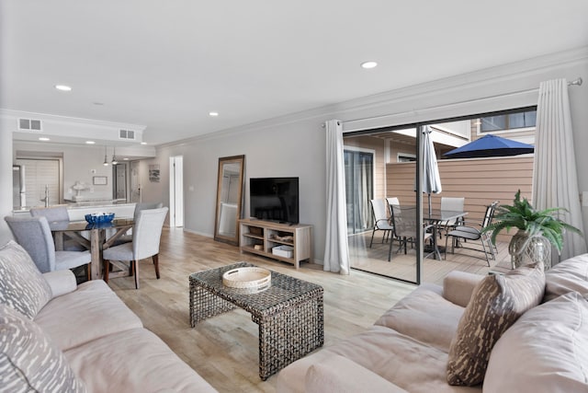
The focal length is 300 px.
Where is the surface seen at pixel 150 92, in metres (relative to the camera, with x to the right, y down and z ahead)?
(-1.76, -1.27, 3.70)

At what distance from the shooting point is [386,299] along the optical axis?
3328mm

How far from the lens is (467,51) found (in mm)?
2633

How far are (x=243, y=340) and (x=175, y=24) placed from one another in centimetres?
247

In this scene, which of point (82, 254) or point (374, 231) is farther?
point (374, 231)

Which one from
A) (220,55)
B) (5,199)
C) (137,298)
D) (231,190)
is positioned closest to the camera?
(220,55)

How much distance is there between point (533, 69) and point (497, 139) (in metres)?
1.60

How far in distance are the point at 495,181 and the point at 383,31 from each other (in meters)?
4.49

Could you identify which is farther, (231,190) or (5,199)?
(231,190)

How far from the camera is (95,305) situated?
2008mm

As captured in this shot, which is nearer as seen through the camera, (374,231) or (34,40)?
(34,40)

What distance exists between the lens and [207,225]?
707cm

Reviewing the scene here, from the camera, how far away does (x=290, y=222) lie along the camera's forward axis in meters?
4.84

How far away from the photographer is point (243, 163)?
599cm

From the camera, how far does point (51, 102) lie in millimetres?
4066

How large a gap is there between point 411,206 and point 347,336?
6.70 ft

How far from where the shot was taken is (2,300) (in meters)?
1.60

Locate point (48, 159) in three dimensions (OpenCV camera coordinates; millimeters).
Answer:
(-6204, -928, 7605)

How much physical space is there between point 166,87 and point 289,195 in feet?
7.57

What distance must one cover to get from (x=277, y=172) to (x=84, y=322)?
3.84 m

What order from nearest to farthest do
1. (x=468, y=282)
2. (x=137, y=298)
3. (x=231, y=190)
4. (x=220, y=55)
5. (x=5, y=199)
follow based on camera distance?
1. (x=468, y=282)
2. (x=220, y=55)
3. (x=137, y=298)
4. (x=5, y=199)
5. (x=231, y=190)

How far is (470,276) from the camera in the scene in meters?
2.18

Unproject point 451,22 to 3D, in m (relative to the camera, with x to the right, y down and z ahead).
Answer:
(1.13, -1.25, 2.17)
